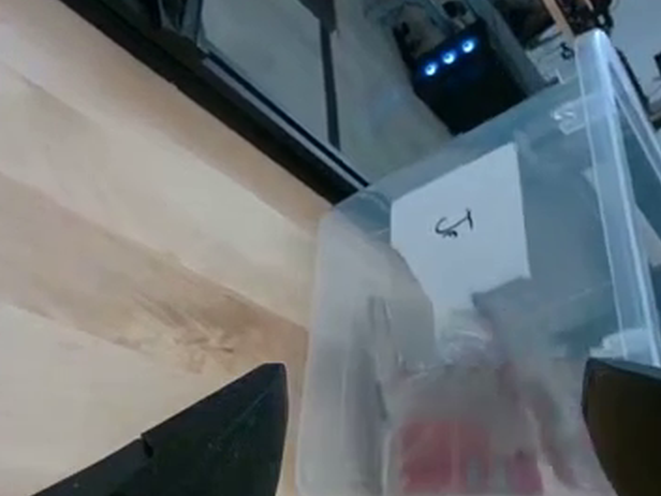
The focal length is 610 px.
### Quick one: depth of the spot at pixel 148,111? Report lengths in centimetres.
about 28.0 cm

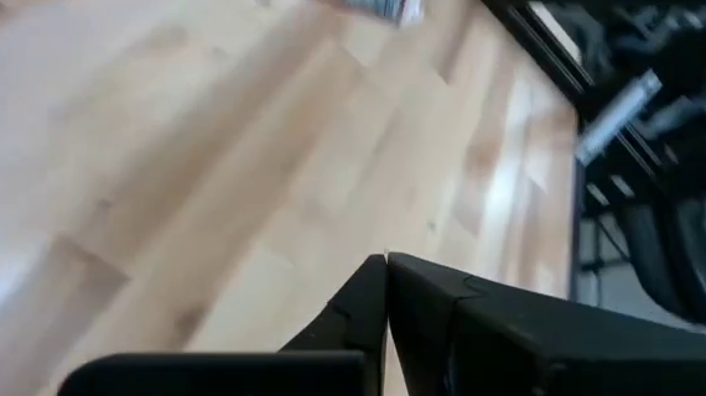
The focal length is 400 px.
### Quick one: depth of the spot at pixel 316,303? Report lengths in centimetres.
about 26.8 cm

